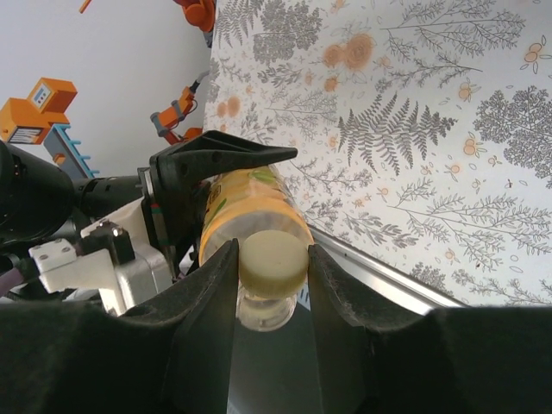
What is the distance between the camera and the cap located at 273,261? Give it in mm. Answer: 141 millimetres.
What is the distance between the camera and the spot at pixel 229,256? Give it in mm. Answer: 122 millimetres.
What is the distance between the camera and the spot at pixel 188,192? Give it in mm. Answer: 225 millimetres.
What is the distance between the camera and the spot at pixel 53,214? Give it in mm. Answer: 224 millimetres.
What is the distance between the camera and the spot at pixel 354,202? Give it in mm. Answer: 469 millimetres.
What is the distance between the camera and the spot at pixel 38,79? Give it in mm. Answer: 577 millimetres.
